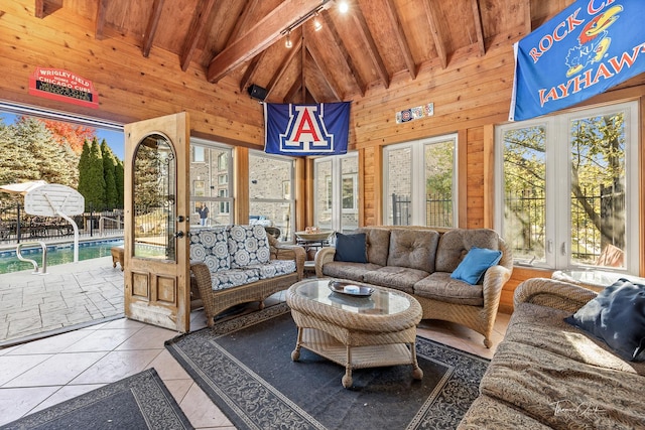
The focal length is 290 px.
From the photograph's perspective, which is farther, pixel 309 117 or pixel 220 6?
pixel 309 117

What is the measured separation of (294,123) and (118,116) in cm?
248

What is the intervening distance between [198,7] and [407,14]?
2.63 metres

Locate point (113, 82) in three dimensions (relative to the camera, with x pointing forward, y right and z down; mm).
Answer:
(3221, -2353, -1497)

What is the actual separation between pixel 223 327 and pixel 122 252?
3.53 meters

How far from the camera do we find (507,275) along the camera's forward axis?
272 cm

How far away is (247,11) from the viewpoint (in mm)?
3768

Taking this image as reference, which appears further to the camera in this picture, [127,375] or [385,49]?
[385,49]

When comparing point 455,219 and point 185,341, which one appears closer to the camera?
point 185,341

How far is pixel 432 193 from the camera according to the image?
13.7 feet

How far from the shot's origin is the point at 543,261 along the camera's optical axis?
10.8 feet

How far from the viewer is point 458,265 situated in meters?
3.21

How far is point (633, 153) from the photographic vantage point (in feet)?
9.00

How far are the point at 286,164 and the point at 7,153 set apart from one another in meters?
10.7

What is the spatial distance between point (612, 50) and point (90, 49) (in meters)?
4.85

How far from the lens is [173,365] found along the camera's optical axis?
2.22 metres

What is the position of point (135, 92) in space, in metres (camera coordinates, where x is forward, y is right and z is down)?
(3.41, -2.23, -1.46)

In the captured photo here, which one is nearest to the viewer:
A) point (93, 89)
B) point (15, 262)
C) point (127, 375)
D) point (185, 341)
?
point (127, 375)

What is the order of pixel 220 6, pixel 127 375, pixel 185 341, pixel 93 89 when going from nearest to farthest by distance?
1. pixel 127 375
2. pixel 185 341
3. pixel 93 89
4. pixel 220 6

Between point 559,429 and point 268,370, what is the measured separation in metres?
1.73

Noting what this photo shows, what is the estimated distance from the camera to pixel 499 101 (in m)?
3.46

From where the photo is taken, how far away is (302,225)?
5695 millimetres

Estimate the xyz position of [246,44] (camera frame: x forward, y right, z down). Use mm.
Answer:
(3518, -935, -2093)
